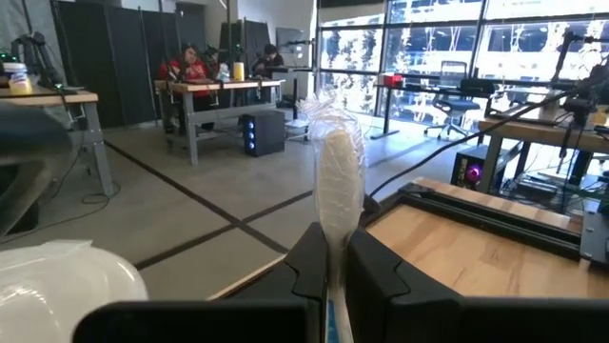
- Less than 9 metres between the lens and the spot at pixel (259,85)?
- Yes
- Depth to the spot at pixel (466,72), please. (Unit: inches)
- I'd estimate 166.3 inches.
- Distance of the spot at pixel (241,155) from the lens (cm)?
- 385.6 centimetres.
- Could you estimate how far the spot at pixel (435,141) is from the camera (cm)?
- About 442.6 centimetres.
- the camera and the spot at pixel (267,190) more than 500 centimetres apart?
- No
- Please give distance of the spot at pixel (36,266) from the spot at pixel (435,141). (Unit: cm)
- Around 476.1 centimetres, point to point.
